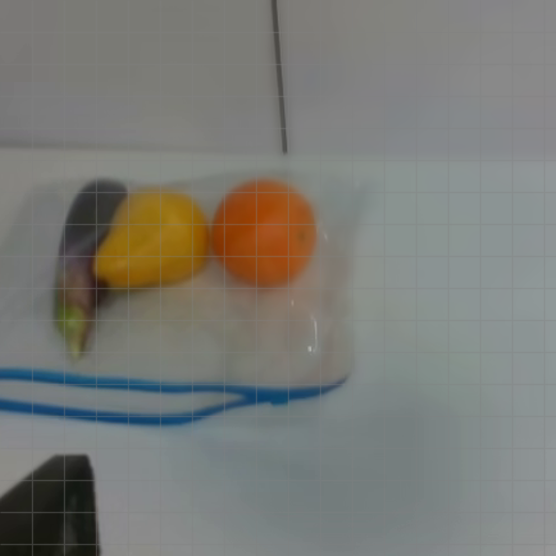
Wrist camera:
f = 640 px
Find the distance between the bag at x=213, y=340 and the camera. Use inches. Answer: approximately 17.6 inches
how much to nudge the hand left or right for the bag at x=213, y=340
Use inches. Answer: 2.4 inches to the left
